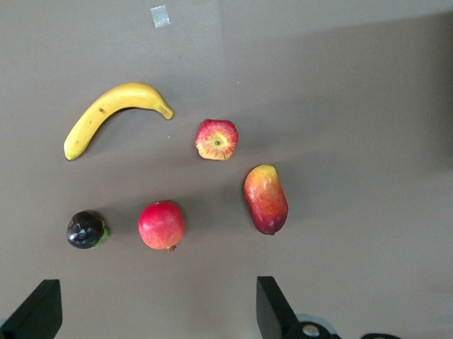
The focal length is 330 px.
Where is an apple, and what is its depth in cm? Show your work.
Location: (216, 139)
Endpoints: (196, 138), (237, 141)
Apparent span = √((237 - 196)² + (141 - 138)²) = 41 px
True span ≈ 6.2 cm
Distance = focal length × true span / apparent span = 330 × 6.2 / 41 = 49.9 cm
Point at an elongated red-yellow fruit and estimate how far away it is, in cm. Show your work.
Location: (263, 192)
Endpoints: (255, 166), (276, 231)
Apparent span = √((276 - 255)² + (231 - 166)²) = 68 px
True span ≈ 11.5 cm
Distance = focal length × true span / apparent span = 330 × 11.5 / 68 = 55.8 cm
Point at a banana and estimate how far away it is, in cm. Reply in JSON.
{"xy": [132, 94], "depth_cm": 50.9}
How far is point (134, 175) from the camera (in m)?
0.574
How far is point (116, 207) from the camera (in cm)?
58.8
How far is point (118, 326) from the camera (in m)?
0.652
